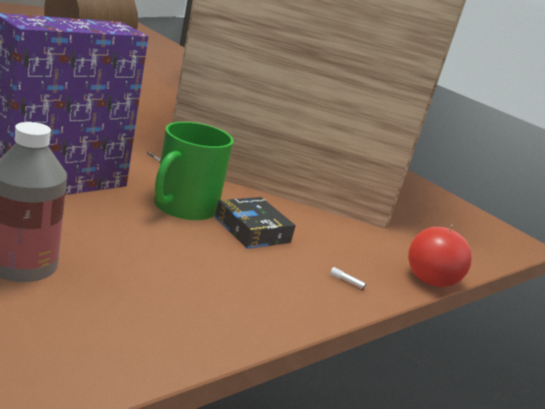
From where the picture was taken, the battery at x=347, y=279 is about 740 mm away.
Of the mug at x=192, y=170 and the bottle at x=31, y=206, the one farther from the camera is the mug.
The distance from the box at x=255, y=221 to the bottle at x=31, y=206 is 288 mm.
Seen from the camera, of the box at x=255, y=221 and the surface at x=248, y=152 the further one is the surface at x=248, y=152.
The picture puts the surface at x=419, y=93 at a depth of 835 mm.
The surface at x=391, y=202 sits 899 mm from the camera.
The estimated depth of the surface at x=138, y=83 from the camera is 783 mm.
